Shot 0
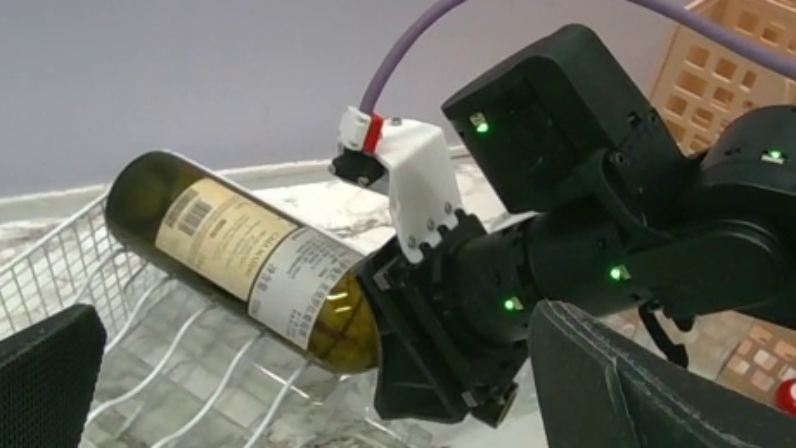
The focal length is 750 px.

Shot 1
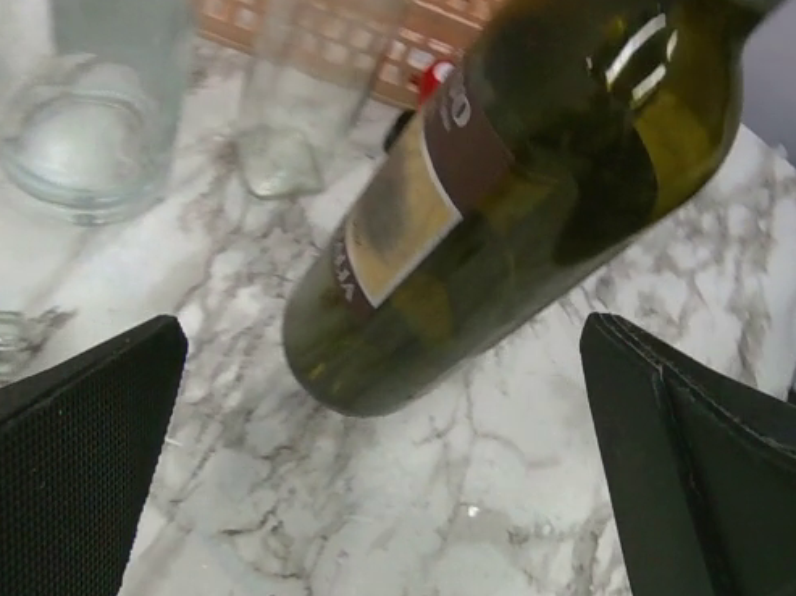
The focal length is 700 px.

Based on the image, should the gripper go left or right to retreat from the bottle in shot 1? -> left
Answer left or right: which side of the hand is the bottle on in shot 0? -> left
